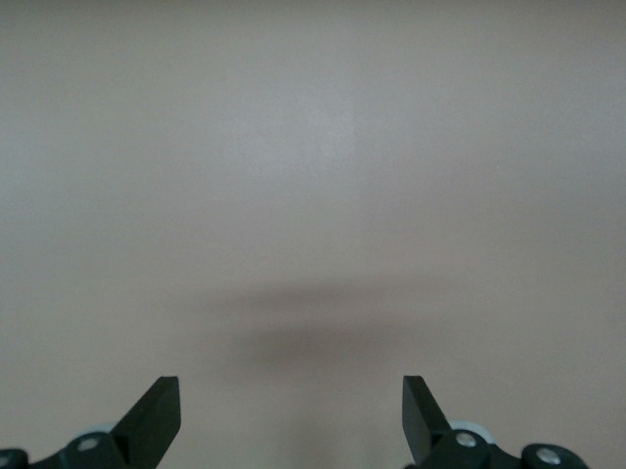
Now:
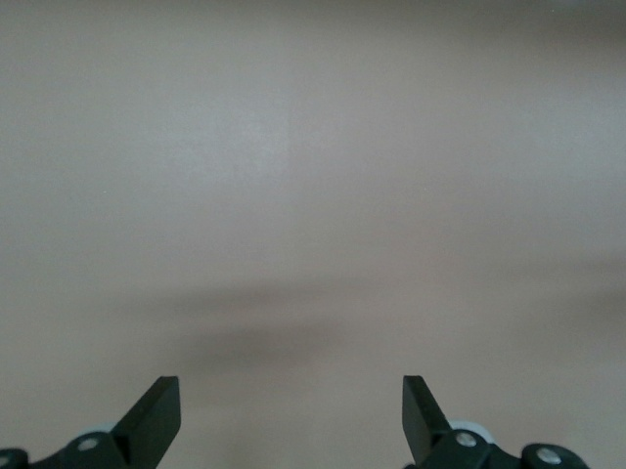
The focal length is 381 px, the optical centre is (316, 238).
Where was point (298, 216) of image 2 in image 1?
[365, 199]
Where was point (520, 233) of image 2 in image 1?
[612, 212]
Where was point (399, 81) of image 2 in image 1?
[469, 55]
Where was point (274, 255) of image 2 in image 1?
[341, 238]
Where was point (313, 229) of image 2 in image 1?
[380, 212]
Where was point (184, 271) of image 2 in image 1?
[256, 254]
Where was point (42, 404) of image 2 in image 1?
[137, 372]
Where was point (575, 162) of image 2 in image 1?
out of view
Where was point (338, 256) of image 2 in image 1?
[406, 239]
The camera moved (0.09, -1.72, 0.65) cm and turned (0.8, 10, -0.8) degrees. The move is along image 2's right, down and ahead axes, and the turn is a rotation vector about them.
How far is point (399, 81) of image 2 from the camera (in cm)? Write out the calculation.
Match in image 1: (469, 55)
Lens distortion: small
With the camera's turn undone = (469, 55) rotated by (-0.8, -10, 0.8) degrees = (398, 72)
Shift in y = 72 − 81 = -9 px, too small to triangulate
Depth by eye ≈ 60.1 cm
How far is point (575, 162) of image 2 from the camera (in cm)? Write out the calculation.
Match in image 1: out of view, so can't triangulate
Depth by eye ≈ 66.8 cm
